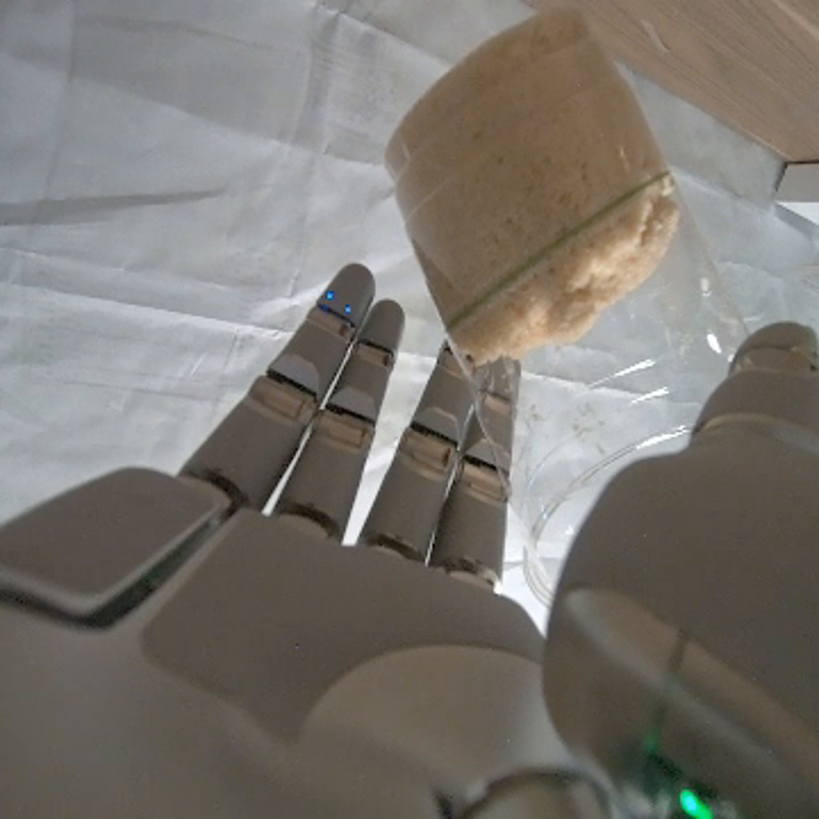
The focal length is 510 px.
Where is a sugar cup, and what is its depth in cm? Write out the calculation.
Position in the image: (535, 194)
Endpoints: (449, 335), (708, 256)
Size in the image = √((708 − 449)² + (335 − 256)²) = 271 px
Physical size ≈ 5.8 cm
Depth = focal length × physical size / size in the image = 510 × 5.8 / 271 = 10.9 cm
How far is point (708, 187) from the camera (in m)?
0.624
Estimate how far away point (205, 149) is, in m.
0.409
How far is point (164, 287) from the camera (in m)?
0.430
